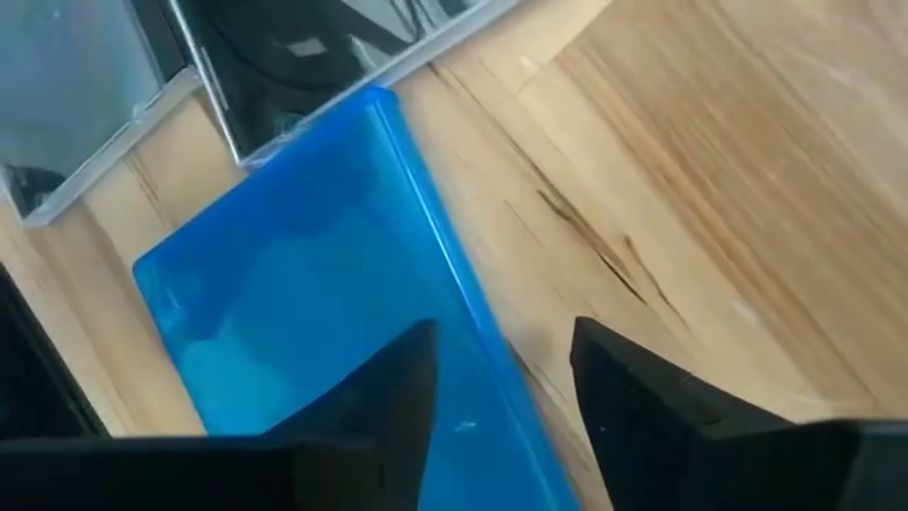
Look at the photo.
end-effector offset to the dark case at [327, 57]:
2.0 inches to the left, 2.5 inches up, 2.1 inches forward
distance, fingertips to the bright blue jewel case at [314, 307]:
2.7 inches
